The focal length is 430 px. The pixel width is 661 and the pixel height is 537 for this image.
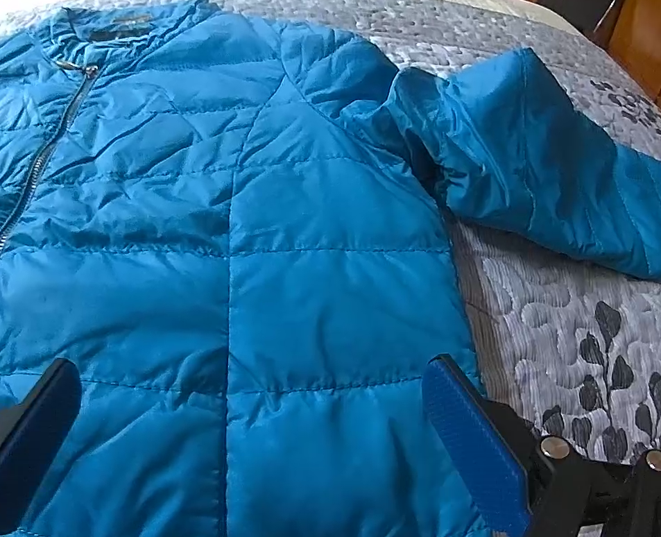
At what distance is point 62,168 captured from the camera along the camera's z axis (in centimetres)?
19.3

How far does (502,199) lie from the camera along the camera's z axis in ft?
0.698

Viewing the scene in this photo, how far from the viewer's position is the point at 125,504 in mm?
115

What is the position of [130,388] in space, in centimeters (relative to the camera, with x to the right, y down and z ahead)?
(-7.1, 4.5, 13.9)

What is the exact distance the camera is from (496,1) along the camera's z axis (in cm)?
56.8

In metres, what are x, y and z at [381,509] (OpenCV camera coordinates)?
(0.021, 0.083, 0.131)

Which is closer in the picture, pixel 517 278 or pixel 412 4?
pixel 517 278

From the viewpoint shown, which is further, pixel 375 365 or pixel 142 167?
pixel 142 167

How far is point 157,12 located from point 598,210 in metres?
0.422

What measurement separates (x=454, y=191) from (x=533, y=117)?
70 millimetres

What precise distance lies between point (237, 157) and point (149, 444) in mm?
147

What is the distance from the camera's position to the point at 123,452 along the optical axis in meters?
0.125

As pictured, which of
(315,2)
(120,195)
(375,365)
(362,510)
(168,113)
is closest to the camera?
(362,510)

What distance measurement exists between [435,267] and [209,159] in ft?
0.411

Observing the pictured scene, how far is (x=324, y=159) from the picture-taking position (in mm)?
216

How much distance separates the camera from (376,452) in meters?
0.142

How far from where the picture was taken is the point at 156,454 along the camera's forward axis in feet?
0.419

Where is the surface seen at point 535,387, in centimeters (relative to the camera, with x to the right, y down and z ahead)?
(10.6, 6.1, 19.4)

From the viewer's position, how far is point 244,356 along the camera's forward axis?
0.156 m

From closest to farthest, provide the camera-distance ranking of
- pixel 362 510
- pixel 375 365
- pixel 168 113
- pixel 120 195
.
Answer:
pixel 362 510 < pixel 375 365 < pixel 120 195 < pixel 168 113

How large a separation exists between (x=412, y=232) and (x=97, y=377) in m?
0.151

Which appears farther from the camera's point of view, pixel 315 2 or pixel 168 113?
pixel 315 2

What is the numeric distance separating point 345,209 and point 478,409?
5.08 inches
